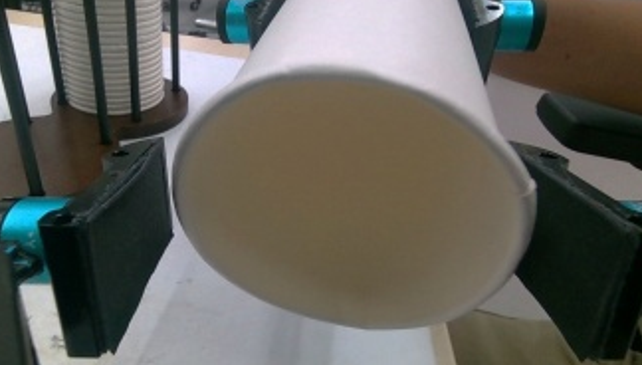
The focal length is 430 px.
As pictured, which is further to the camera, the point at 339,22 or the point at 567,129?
the point at 567,129

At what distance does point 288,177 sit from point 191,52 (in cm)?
44.4

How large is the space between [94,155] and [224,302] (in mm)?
141

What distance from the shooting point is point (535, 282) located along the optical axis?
0.295 feet

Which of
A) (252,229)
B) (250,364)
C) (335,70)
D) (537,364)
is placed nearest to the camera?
(335,70)

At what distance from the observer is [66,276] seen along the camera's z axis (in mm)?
70

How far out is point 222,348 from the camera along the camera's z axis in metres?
0.189

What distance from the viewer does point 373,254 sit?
0.326 ft

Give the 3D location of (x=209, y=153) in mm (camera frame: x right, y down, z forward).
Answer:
(-24, -6, 91)

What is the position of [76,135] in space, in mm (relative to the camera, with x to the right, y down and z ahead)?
(-170, -32, 285)

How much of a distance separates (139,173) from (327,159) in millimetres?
38

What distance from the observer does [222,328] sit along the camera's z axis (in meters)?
0.197

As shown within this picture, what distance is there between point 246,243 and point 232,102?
37 mm

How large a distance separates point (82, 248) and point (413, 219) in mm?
63

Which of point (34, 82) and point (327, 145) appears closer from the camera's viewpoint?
point (327, 145)

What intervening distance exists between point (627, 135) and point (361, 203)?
32.5 cm

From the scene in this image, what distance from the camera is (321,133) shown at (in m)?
0.084

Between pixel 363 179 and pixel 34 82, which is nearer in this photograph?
pixel 363 179

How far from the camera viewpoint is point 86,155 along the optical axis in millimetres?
269

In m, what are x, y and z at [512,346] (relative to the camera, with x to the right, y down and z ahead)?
(0.142, 0.122, 0.338)

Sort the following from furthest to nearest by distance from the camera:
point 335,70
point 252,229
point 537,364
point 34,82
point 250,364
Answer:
1. point 34,82
2. point 537,364
3. point 250,364
4. point 252,229
5. point 335,70

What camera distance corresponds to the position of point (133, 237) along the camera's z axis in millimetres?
84

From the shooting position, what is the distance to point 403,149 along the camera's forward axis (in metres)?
0.083
